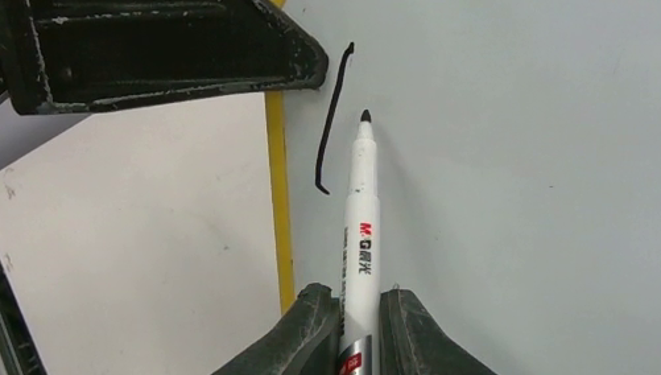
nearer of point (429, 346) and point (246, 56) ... point (429, 346)
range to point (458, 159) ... 0.183 m
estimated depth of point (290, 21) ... 0.175 m
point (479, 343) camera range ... 0.201 m
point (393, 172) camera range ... 0.191 m
